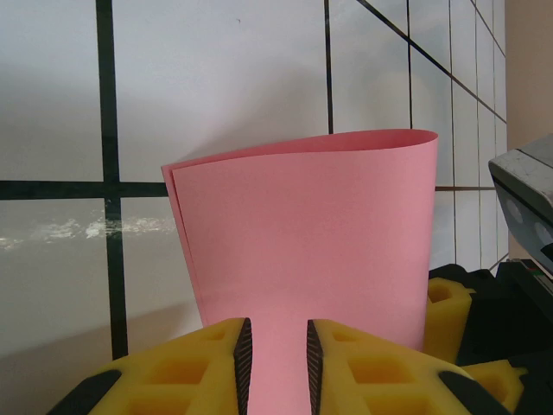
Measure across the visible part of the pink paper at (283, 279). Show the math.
Real size ≈ 8.0 cm
Edge pixels: (196, 297), (429, 251)
Size in pixels = sqrt((429 - 196)^2 + (297 - 251)^2) = 237 px
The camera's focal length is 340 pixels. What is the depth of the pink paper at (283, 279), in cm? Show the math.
Distance from the camera = focal length * real size / size in pixels = 340 * 8.0 / 237 = 11.5 cm
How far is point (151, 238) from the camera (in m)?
0.092
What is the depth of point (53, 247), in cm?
7.5
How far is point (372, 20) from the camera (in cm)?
19.0
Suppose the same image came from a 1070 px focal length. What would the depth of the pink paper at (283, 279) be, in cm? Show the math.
Distance from the camera = focal length * real size / size in pixels = 1070 * 8.0 / 237 = 36.1 cm
